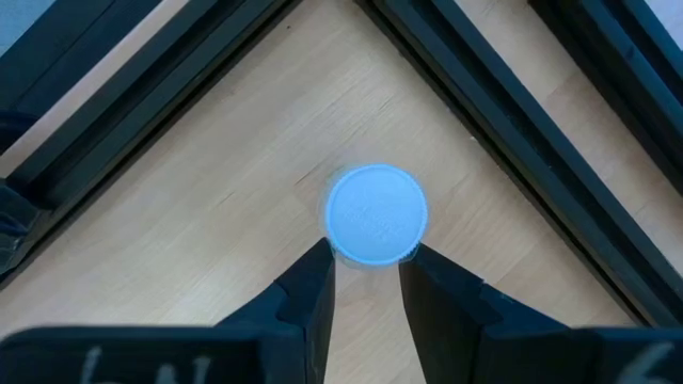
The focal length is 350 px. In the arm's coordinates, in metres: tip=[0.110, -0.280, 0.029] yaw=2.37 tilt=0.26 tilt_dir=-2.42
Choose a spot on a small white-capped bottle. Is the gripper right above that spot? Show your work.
Small white-capped bottle: pixel (374, 214)
Going straight down, the gripper lands at: (364, 226)
Offset right in the image: about -0.003 m
Offset up in the image: about 0.016 m
Image right, in the arm's axes = (cos(yaw), sin(yaw)) = (cos(2.37), sin(2.37)) = (-0.717, 0.697)
Image up, in the arm's axes = (-sin(yaw), cos(yaw)) = (-0.697, -0.717)
Move = offset right * image right + offset up * image up = -0.003 * (-0.717, 0.697) + 0.016 * (-0.697, -0.717) = (-0.009, -0.014) m
Target = tip + move = (0.110, -0.280) + (-0.009, -0.014) = (0.101, -0.294) m
Length of the move = sqrt((-0.009)^2 + (-0.014)^2) = 0.017 m
Lined up (within 0.02 m)? 0.017 < 0.02, so yes
